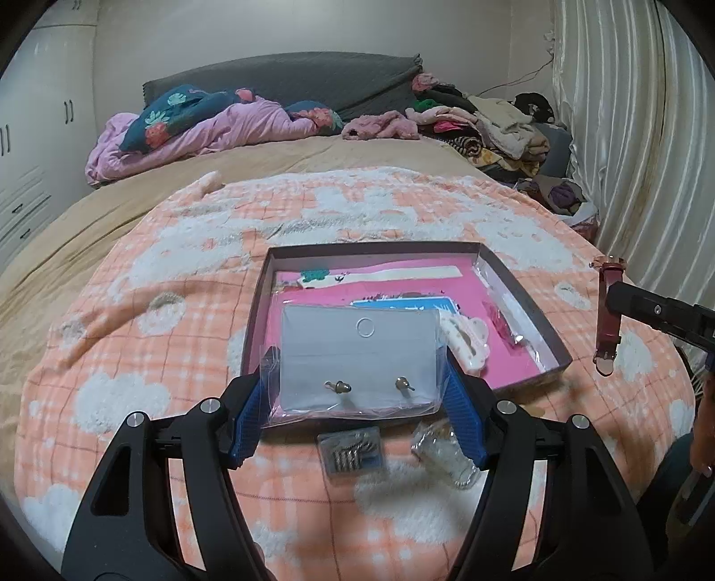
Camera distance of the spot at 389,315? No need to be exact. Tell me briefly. Somewhere near 103 mm.
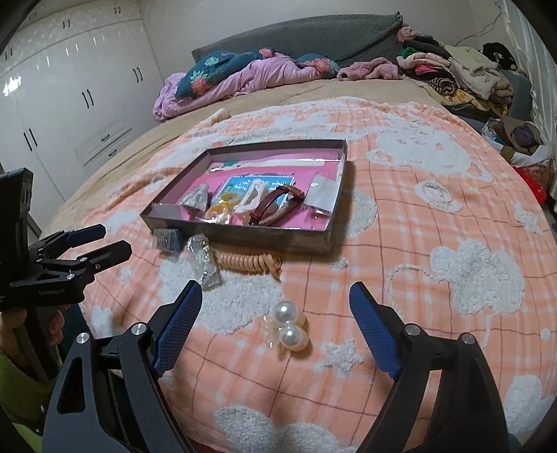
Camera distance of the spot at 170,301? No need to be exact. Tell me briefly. Somewhere near 232 mm.
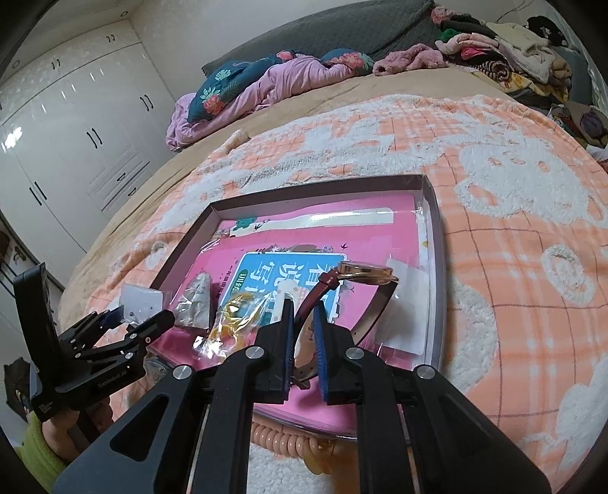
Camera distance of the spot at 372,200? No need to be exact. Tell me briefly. Somewhere near 243 mm.
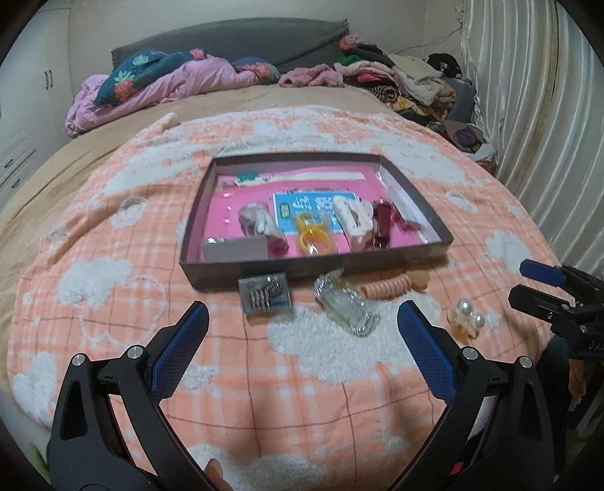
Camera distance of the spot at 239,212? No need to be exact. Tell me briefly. Somewhere near 274 mm.
